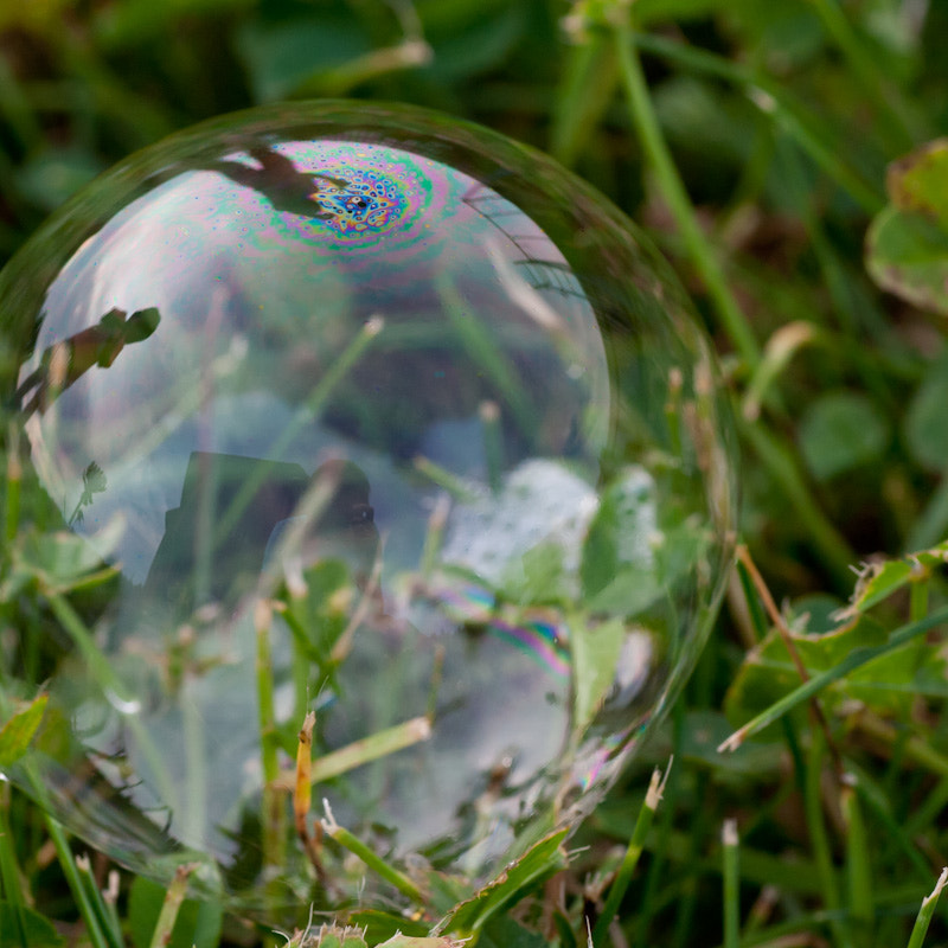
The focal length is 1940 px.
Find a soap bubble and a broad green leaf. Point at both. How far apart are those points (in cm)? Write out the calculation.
Soap bubble: at (332, 500), depth ≈ 17.7 cm
Broad green leaf: at (858, 686), depth ≈ 17.2 cm
Gap in the image plane ≈ 4.9 cm
Depth gap = 17.7 - 17.2 = 0.5 cm
Total distance = √(gap in the image plane² + depth gap²) = √(4.9² + 0.5²) = 4.9 cm
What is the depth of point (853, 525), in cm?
22.8
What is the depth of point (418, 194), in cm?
16.7
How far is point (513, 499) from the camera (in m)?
0.176
